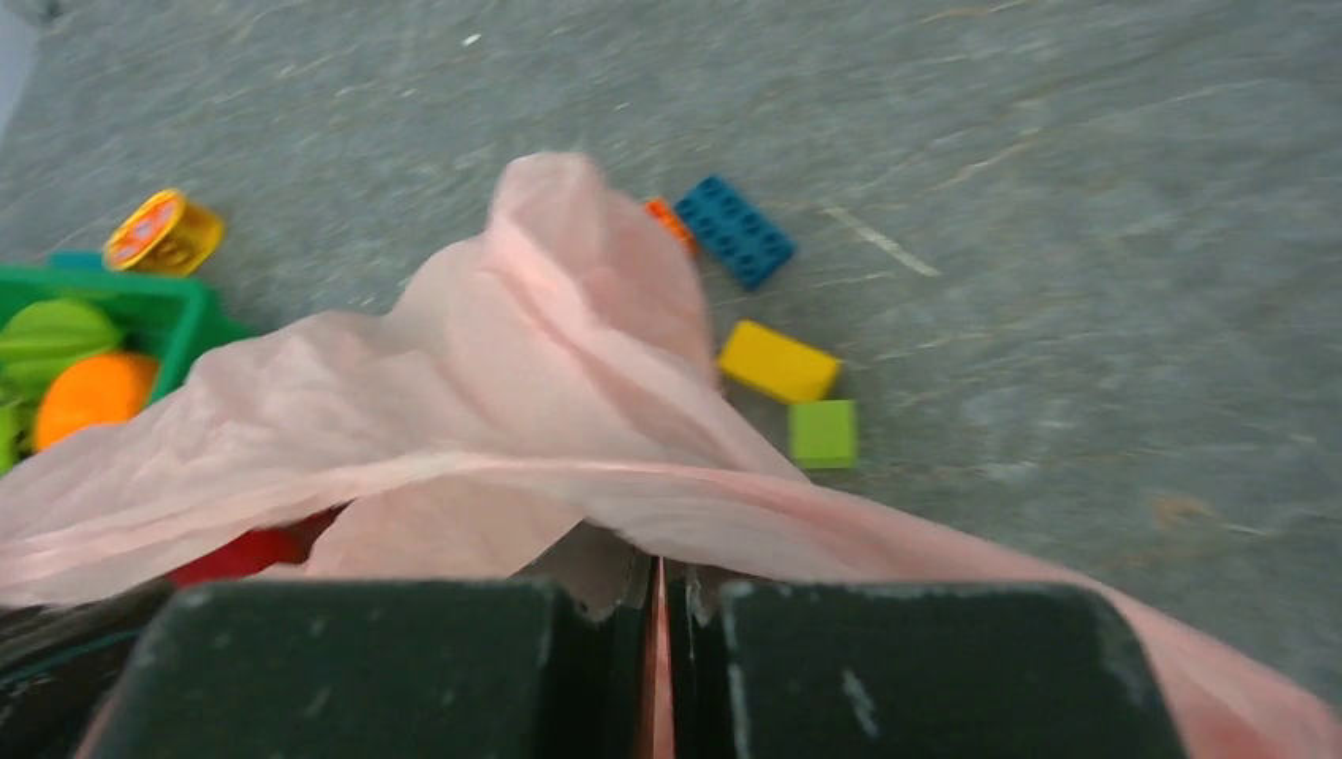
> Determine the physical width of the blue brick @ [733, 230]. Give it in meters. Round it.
about 0.03 m
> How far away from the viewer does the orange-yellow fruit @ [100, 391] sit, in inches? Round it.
about 14 in
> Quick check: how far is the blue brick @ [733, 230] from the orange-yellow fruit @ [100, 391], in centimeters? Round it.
about 35 cm
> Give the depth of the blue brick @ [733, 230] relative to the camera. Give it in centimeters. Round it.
about 34 cm
